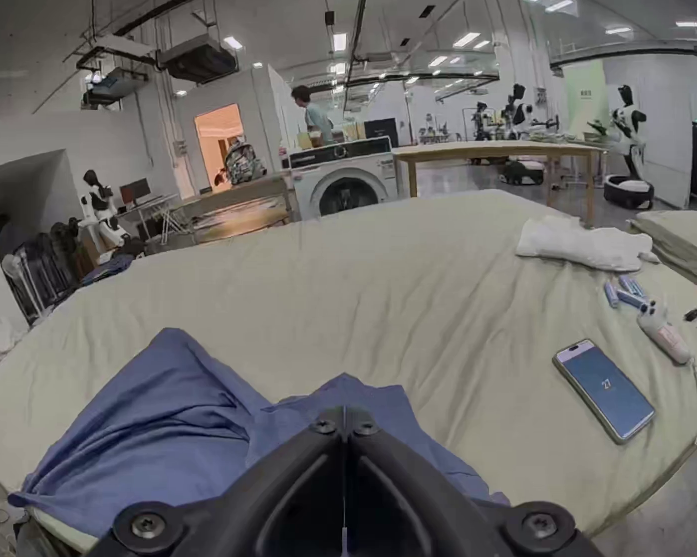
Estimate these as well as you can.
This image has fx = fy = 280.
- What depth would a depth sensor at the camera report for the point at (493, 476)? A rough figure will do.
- 0.20 m
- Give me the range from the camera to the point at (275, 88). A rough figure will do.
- 5.51 m
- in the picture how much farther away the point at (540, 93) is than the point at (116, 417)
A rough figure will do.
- 4.15 m
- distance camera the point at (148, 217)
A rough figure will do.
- 4.72 m
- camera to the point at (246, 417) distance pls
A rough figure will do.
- 0.31 m
